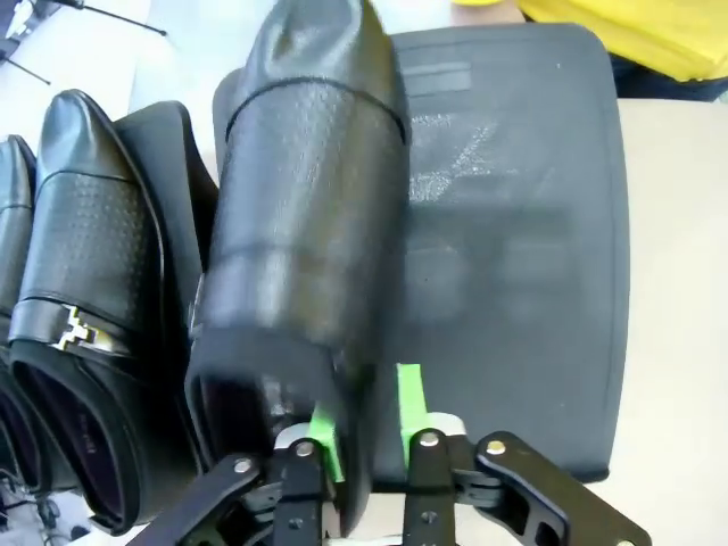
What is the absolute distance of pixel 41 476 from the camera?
0.19 m

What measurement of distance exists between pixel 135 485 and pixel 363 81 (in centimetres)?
22.4

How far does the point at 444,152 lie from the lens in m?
0.19

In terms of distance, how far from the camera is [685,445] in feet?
0.77

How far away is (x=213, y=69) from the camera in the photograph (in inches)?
50.63

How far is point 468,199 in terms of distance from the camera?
19.0 cm

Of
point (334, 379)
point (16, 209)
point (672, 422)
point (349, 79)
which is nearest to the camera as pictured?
point (334, 379)

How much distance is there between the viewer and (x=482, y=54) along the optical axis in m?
0.17

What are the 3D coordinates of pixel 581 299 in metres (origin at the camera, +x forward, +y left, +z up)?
(0.188, -0.107, -0.010)

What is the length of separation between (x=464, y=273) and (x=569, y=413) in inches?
3.91

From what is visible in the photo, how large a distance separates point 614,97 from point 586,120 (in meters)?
0.02

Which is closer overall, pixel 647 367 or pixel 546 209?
pixel 546 209

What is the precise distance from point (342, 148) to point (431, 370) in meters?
0.12

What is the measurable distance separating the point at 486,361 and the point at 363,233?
10.5 cm

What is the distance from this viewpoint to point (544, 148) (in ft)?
0.58

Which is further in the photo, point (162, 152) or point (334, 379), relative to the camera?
point (162, 152)

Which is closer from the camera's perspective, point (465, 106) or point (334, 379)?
point (334, 379)

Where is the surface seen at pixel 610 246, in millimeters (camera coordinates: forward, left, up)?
(179, -120, 16)

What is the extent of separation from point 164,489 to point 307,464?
0.533 ft

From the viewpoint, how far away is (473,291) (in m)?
0.20

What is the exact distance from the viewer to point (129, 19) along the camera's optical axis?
1475mm

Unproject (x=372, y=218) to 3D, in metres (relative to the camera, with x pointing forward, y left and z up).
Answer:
(0.148, -0.002, 0.022)

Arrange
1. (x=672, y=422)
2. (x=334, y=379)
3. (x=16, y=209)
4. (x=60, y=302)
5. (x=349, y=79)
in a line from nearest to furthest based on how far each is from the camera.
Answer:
(x=334, y=379) → (x=349, y=79) → (x=60, y=302) → (x=16, y=209) → (x=672, y=422)
